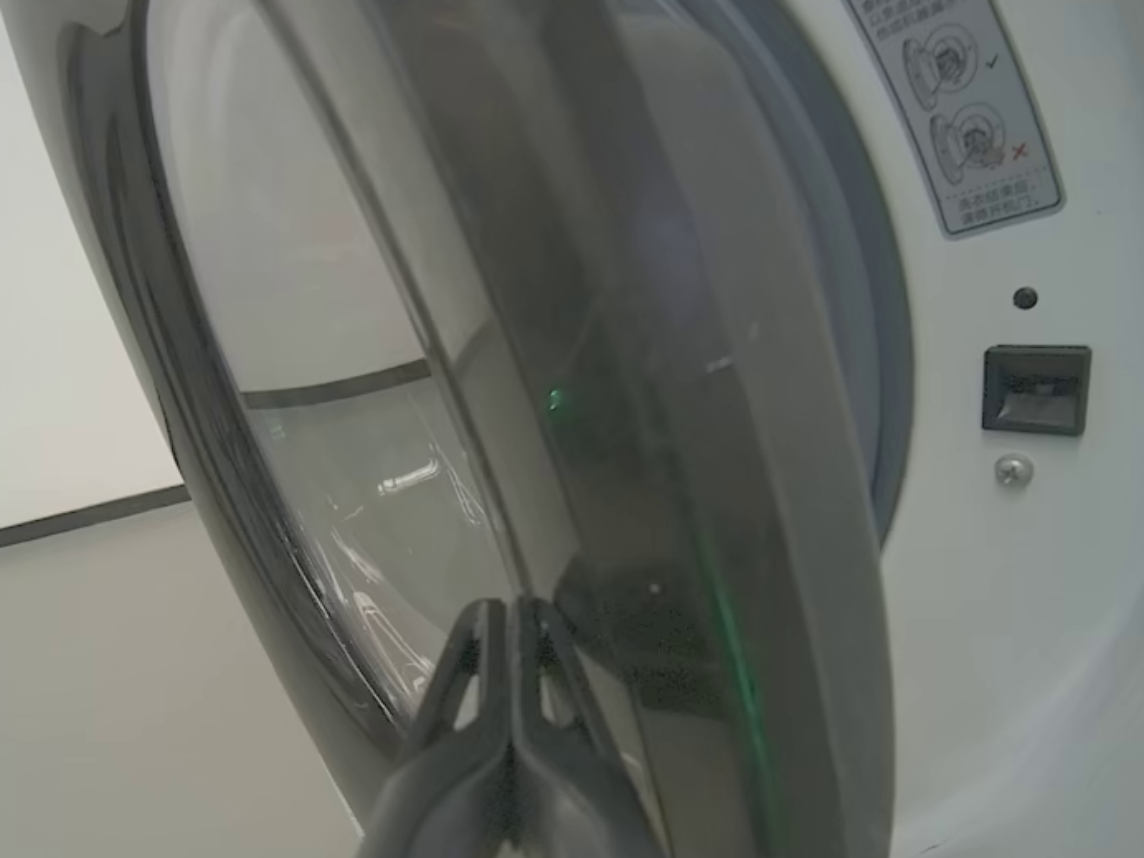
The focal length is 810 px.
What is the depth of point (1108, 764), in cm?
19.9
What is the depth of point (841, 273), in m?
0.208
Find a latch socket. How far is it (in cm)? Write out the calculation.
Location: (1035, 390)
Endpoints: (1034, 435), (1037, 347)
Span in pixels = sqrt((1037 - 1034)**2 + (435 - 347)**2) = 88 px
Real span ~ 2.1 cm
Distance = focal length * real span / span in pixels = 810 * 2.1 / 88 = 19.3 cm
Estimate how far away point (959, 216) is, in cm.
18.3
